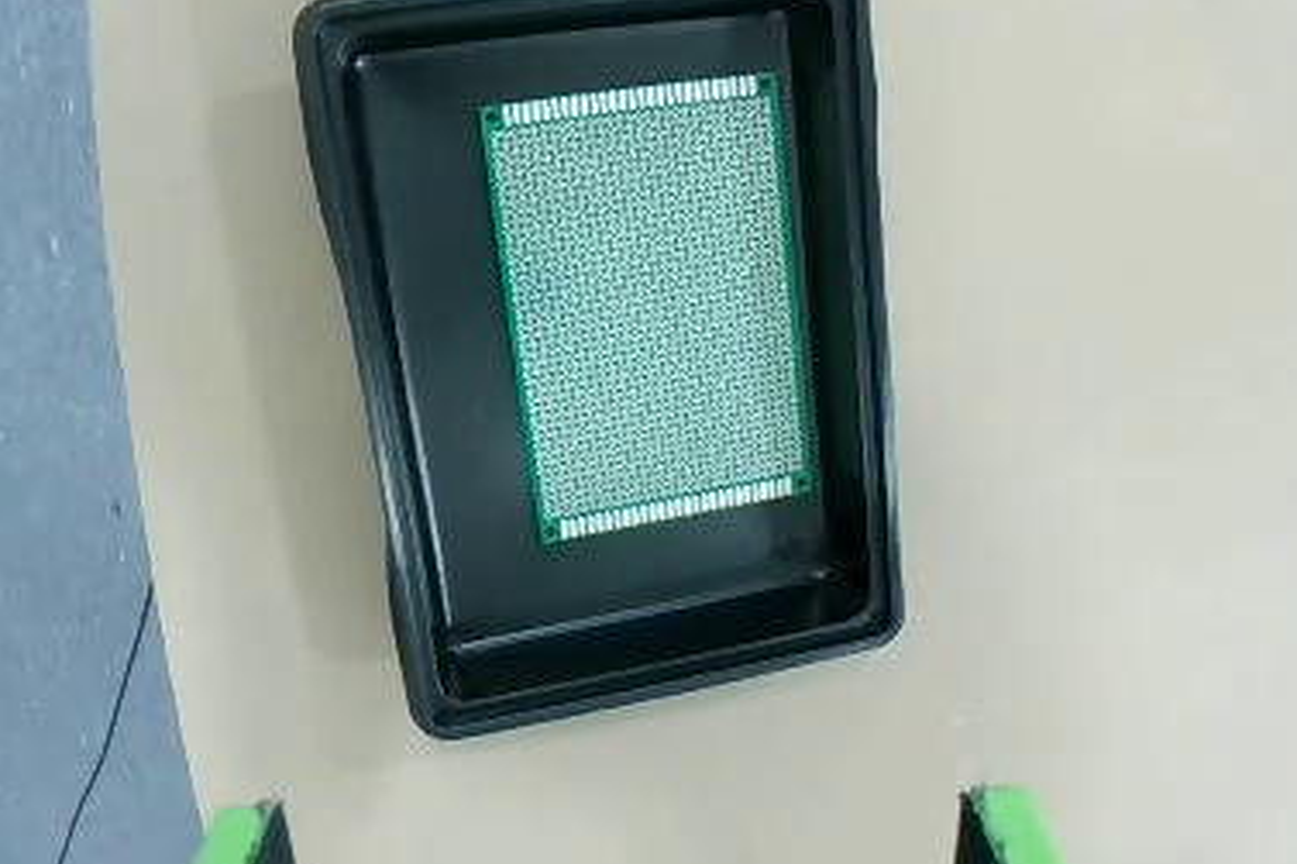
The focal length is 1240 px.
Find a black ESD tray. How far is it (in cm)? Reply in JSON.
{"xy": [524, 628], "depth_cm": 34.5}
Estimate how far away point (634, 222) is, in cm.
32.2
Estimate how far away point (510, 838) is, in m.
0.367
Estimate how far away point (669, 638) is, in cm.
34.4
